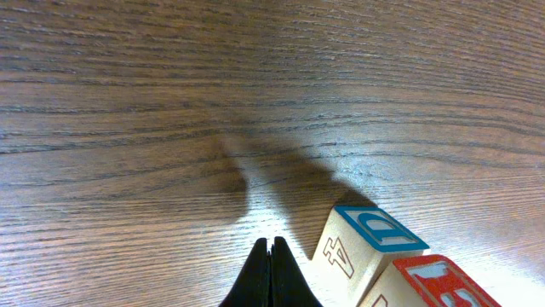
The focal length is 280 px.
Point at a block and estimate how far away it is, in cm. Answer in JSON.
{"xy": [366, 239], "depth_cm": 10.1}
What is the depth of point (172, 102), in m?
0.081
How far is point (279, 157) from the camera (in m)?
0.102
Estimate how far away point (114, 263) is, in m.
0.093
